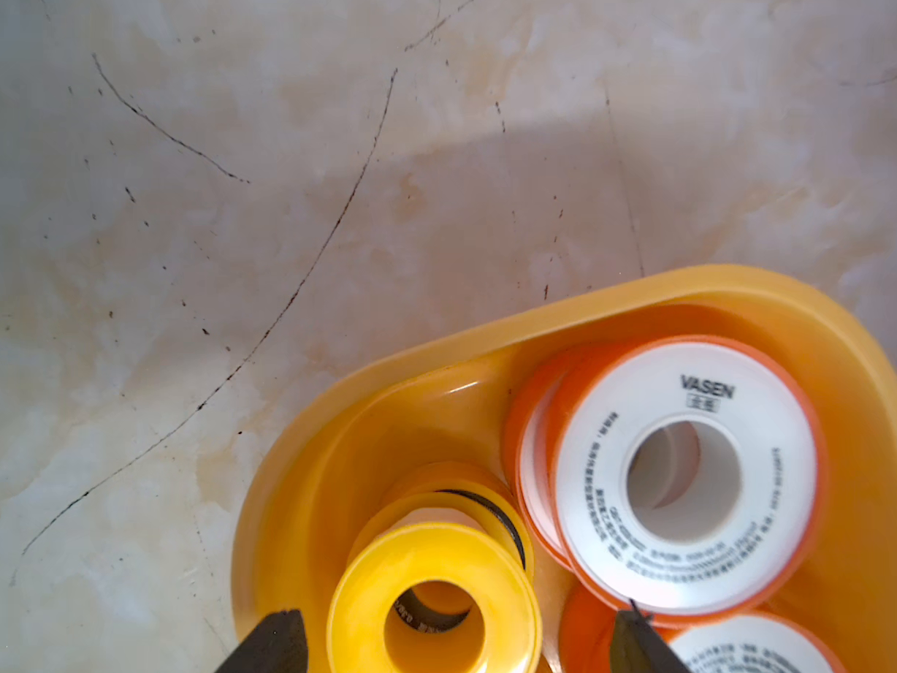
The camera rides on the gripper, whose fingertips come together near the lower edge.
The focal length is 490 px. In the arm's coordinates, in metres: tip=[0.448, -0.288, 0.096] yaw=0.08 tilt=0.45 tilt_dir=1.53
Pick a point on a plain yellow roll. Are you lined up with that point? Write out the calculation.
Plain yellow roll: at (358, 632)
Going straight down, the gripper lands at: (436, 571)
Gap right in the image ≈ -0.020 m
Gap up in the image ≈ -0.013 m
Image right, in the arm's axes = (cos(yaw), sin(yaw)) = (cos(0.08), sin(0.08)) = (0.997, 0.080)
Image up, in the arm's axes = (-sin(yaw), cos(yaw)) = (-0.080, 0.997)
Move = gap right × image right + gap up × image up = -0.020 × (0.997, 0.080) + (-0.013) × (-0.080, 0.997) = (-0.019, -0.015) m
New position = tip + move = (0.448, -0.288) + (-0.019, -0.015) = (0.429, -0.303) m
Length of the move = √((-0.019)² + (-0.015)²) = 0.024 m
Lined up (within 0.02 m)? 0.024 ≥ 0.02, so no
